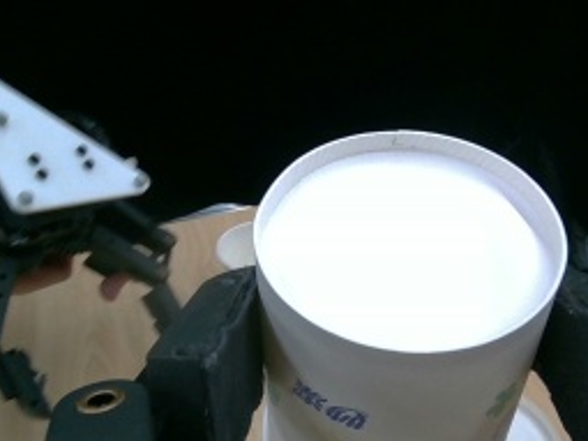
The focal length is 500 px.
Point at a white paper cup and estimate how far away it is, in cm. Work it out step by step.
Location: (411, 241)
Edges: (266, 341), (536, 341)
Span in the image = 536 - 266 = 270 px
True span: about 4.5 cm
Distance from the camera = focal length * true span / span in the image = 500 * 4.5 / 270 = 8.3 cm
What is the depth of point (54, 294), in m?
0.486
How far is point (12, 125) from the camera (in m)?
0.233
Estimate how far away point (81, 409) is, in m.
0.065
